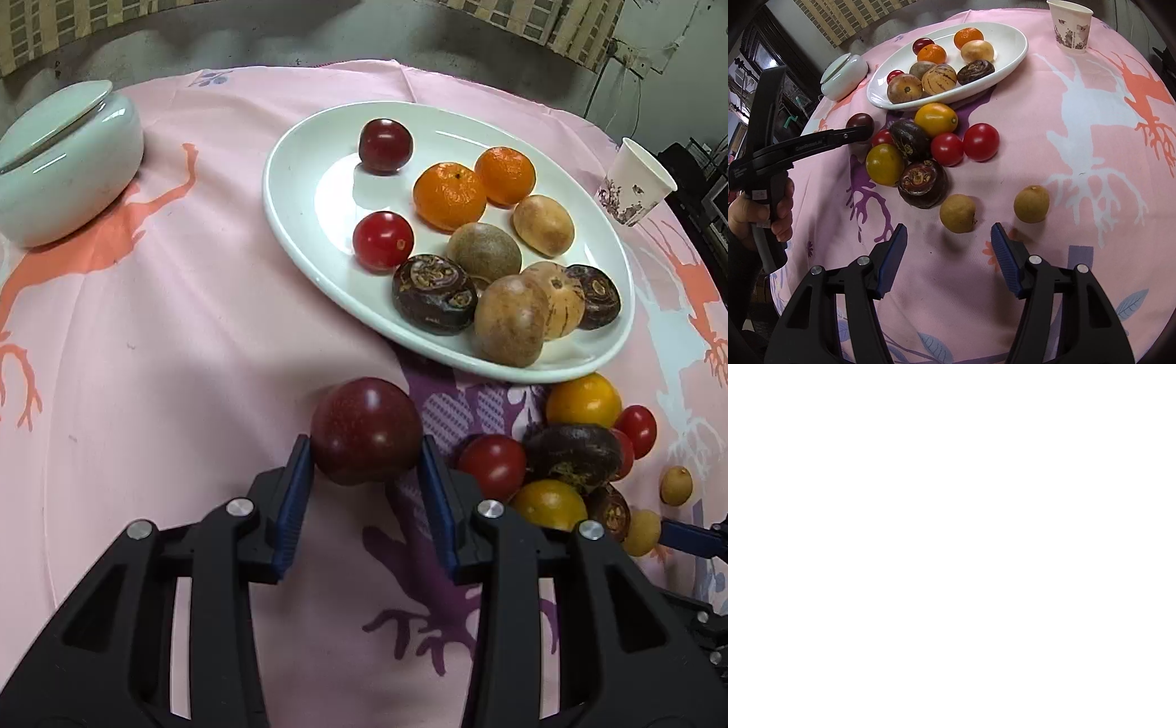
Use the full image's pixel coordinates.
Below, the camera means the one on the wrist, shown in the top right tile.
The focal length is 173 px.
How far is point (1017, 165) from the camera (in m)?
0.136
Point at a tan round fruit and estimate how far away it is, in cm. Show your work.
Position in the image: (957, 213)
Endpoints: (957, 194), (958, 233)
Size in pixels = sqrt((958 - 957)^2 + (233 - 194)^2) = 39 px
Actual size ≈ 2.9 cm
Distance from the camera = focal length * actual size / size in pixels = 173 * 2.9 / 39 = 12.9 cm
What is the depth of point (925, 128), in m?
0.151
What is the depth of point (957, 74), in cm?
16.2
